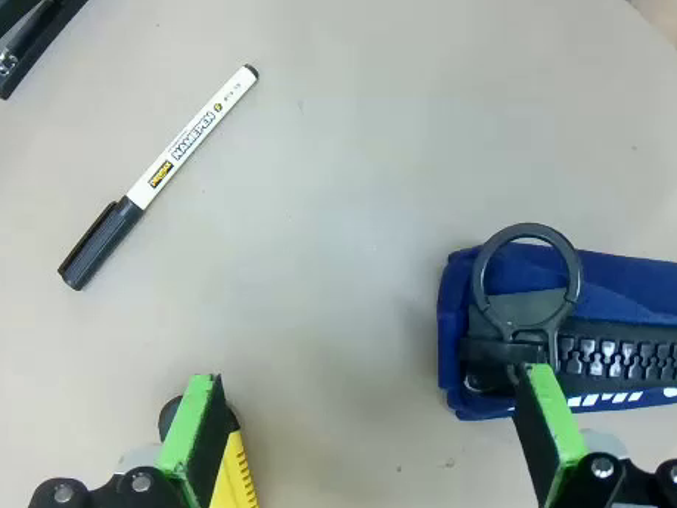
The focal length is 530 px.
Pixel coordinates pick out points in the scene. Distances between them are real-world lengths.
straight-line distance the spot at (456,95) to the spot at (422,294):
11.1 centimetres
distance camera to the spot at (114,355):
24.1 centimetres
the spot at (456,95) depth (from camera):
27.6 centimetres
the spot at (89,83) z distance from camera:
25.4 centimetres
